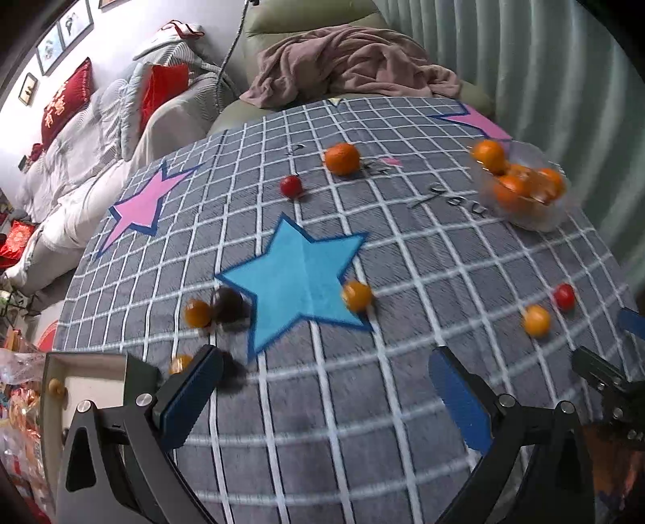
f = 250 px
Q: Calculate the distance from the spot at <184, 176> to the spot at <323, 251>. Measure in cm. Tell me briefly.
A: As the crow flies, the spot at <184, 176> to the spot at <323, 251> is 29.7 cm.
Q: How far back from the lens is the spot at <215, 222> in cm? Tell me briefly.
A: In camera coordinates, the spot at <215, 222> has a depth of 24.7 cm.
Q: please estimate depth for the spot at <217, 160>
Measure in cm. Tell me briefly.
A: Seen from the camera, the spot at <217, 160> lies at a depth of 33.6 cm.
